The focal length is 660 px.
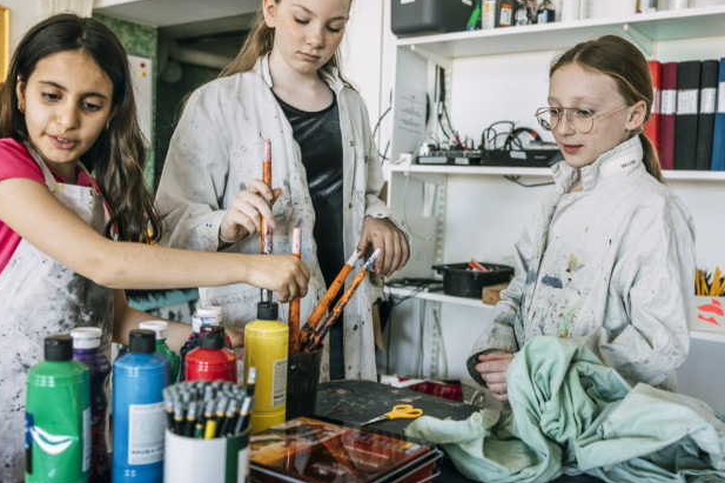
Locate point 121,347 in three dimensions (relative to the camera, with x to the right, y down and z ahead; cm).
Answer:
(-53, 23, 145)

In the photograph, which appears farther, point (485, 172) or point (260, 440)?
point (485, 172)

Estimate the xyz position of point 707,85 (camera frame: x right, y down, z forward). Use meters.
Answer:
(1.14, -0.51, 2.21)

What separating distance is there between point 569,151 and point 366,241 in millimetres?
487

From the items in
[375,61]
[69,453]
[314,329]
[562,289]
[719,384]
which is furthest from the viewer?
[375,61]

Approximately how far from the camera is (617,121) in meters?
1.43

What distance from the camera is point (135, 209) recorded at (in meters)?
1.25

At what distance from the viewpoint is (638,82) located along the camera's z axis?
57.0 inches

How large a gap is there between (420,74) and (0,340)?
89.6 inches

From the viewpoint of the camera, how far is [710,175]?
2170 millimetres

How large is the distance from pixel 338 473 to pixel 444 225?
233cm

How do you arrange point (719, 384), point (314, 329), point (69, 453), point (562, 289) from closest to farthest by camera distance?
point (69, 453) < point (314, 329) < point (562, 289) < point (719, 384)

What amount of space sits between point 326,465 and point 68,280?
21.4 inches

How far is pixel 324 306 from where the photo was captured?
3.61 ft

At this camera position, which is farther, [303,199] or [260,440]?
[303,199]

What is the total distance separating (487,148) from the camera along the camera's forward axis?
2745 millimetres

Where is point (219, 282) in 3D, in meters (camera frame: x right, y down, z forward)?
(-0.22, 0.06, 1.01)

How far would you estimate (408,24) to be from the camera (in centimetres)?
262

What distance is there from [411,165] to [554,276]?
1399mm

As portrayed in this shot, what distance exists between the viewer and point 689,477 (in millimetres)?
916

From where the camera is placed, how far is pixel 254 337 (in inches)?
36.6

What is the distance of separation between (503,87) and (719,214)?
3.23ft

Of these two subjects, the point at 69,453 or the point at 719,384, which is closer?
the point at 69,453
